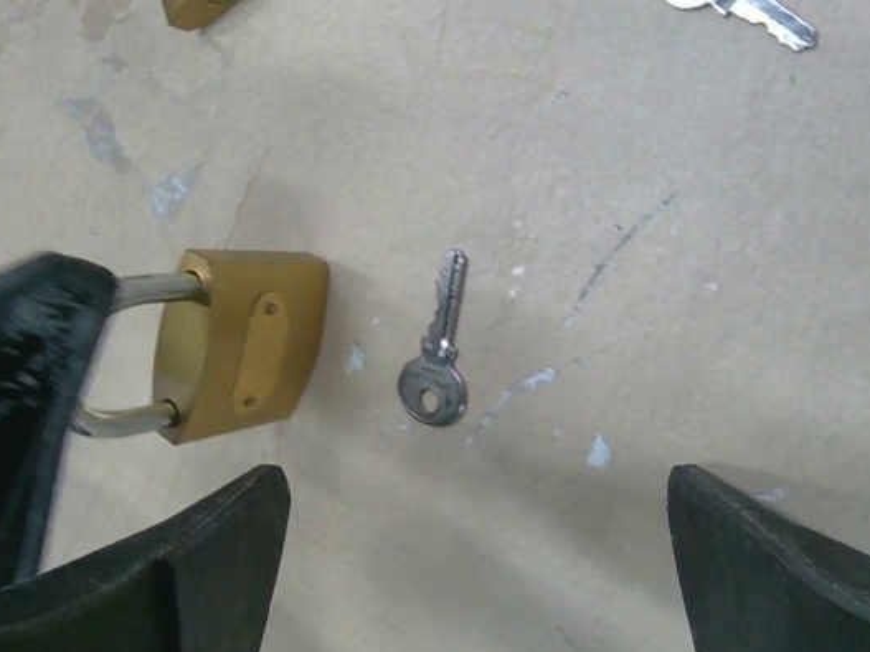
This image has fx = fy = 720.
Question: Q: how far are the fingertips from the padlock at (241, 296), in millimeters? Just the number.
Answer: 72

Question: Need depth of the key at (430, 378) from the camera. (in millimeters) Just the number.
Answer: 181

Question: am i left of the key at (430, 378)
Answer: no

